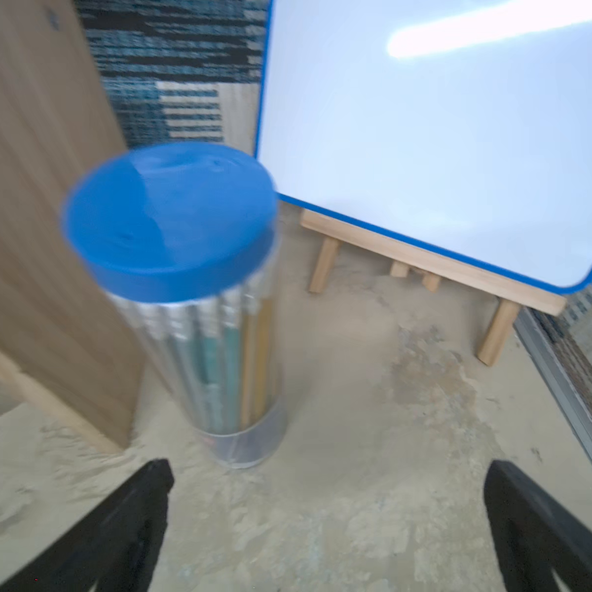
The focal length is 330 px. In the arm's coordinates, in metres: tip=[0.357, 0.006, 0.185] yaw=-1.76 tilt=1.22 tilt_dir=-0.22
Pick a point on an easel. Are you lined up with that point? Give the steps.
Easel: at (475, 128)
Spot straight below the gripper: (309, 564)
Gap right in the picture ≈ 0.105 m
Gap up in the picture ≈ 0.225 m
Picture right, in the arm's axes = (cos(yaw), sin(yaw)) = (cos(-1.76), sin(-1.76)) = (-0.188, -0.982)
Picture up, in the arm's axes = (-sin(yaw), cos(yaw)) = (0.982, -0.188)
Move = gap right × picture right + gap up × picture up = 0.105 × (-0.188, -0.982) + 0.225 × (0.982, -0.188) = (0.201, -0.145) m
Goal = tip + move = (0.357, 0.006) + (0.201, -0.145) = (0.558, -0.139) m
Distance to move = √(0.201² + (-0.145)²) = 0.248 m
Lined up (within 0.02 m)? 0.248 ≥ 0.02, so no
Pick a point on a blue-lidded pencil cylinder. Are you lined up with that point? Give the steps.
Blue-lidded pencil cylinder: at (189, 286)
Spot straight below the gripper: (309, 564)
Gap right in the picture ≈ -0.046 m
Gap up in the picture ≈ 0.041 m
Picture right, in the arm's axes = (cos(yaw), sin(yaw)) = (cos(-1.76), sin(-1.76)) = (-0.188, -0.982)
Picture up, in the arm's axes = (-sin(yaw), cos(yaw)) = (0.982, -0.188)
Move = gap right × picture right + gap up × picture up = -0.046 × (-0.188, -0.982) + 0.041 × (0.982, -0.188) = (0.049, 0.037) m
Goal = tip + move = (0.357, 0.006) + (0.049, 0.037) = (0.406, 0.043) m
Distance to move = √(0.049² + 0.037²) = 0.061 m
Lined up (within 0.02 m)? 0.061 ≥ 0.02, so no
